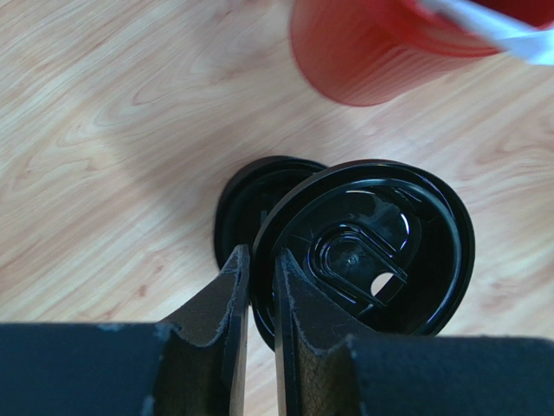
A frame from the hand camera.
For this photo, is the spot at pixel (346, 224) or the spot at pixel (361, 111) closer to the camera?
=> The spot at pixel (346, 224) is in front.
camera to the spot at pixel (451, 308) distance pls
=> 15.3cm, roughly.
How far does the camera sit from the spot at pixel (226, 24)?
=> 26.7cm.
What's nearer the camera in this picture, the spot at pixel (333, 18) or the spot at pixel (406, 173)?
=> The nearer one is the spot at pixel (406, 173).
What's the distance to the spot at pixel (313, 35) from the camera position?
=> Its depth is about 21.8cm.
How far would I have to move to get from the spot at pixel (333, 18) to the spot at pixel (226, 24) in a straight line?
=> Somewhere around 11.5cm.
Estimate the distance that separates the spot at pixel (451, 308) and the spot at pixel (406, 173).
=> ~5.8cm
